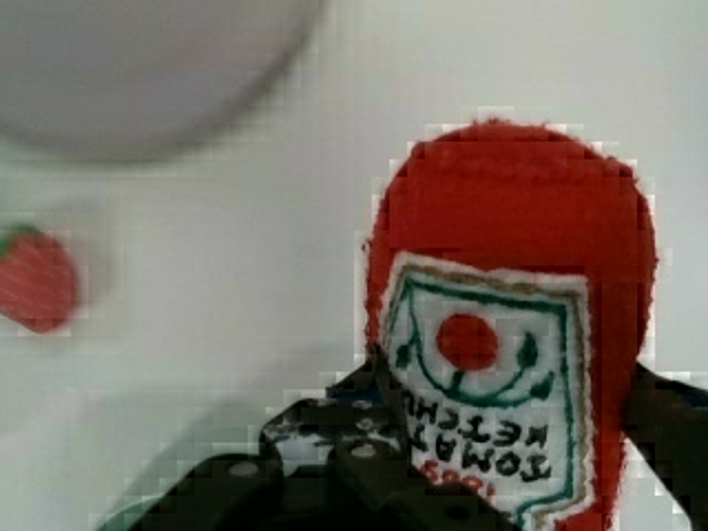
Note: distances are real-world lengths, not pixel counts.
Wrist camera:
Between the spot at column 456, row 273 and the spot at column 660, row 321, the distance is 20.8 centimetres.
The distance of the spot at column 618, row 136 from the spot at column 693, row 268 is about 7.0 centimetres.
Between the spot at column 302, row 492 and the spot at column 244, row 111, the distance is 24.9 centimetres.
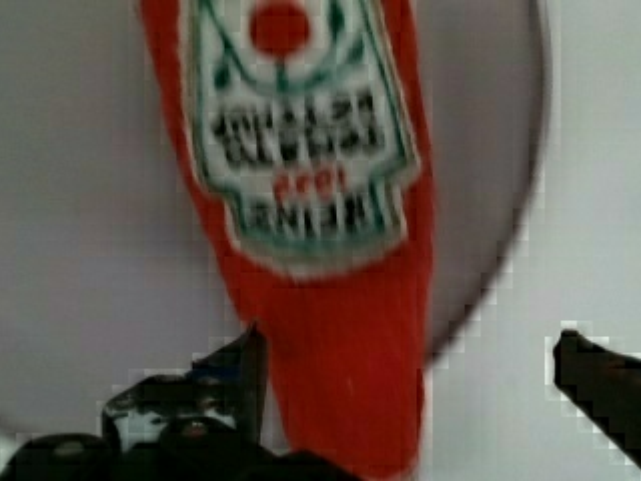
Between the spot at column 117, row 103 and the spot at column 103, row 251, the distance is 4.9 centimetres.
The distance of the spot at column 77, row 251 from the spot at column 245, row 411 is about 11.3 centimetres.
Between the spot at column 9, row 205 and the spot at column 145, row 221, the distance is 4.6 centimetres.
